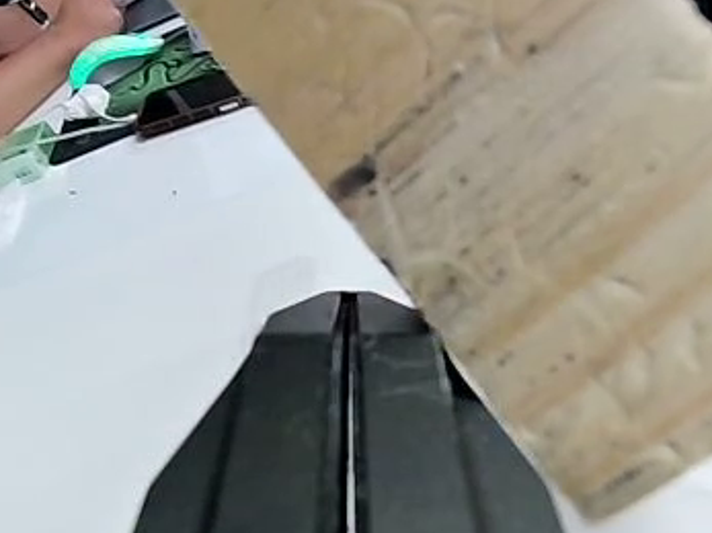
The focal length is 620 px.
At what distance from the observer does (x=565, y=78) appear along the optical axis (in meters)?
0.073

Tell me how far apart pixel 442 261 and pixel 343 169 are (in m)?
0.017

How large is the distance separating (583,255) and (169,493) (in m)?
0.054

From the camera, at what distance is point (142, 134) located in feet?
1.965

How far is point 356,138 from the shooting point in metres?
0.076

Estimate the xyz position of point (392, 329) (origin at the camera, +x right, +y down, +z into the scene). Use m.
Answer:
(0.004, 0.008, 0.075)

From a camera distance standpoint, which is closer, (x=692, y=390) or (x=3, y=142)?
(x=692, y=390)

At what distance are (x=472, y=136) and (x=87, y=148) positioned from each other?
2.055 ft

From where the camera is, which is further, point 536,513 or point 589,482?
point 589,482

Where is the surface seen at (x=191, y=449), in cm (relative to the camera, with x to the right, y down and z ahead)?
(-1.7, 1.9, 6.3)

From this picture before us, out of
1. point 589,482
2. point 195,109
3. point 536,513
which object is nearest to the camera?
point 536,513

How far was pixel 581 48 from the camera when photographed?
72 millimetres

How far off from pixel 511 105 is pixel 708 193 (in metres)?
0.025

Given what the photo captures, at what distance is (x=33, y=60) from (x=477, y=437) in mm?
863

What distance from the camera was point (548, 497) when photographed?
5.9 centimetres

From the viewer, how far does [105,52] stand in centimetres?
72.6

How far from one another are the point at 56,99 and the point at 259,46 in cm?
76.5

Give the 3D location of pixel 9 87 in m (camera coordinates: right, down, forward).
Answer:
(-0.415, -0.215, 0.736)

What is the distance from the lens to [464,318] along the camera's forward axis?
78 mm

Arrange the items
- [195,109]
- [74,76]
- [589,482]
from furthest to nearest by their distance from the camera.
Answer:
[74,76] → [195,109] → [589,482]

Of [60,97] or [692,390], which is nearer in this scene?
[692,390]

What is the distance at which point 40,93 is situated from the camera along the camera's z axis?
29.74 inches

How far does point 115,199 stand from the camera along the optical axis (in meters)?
0.528
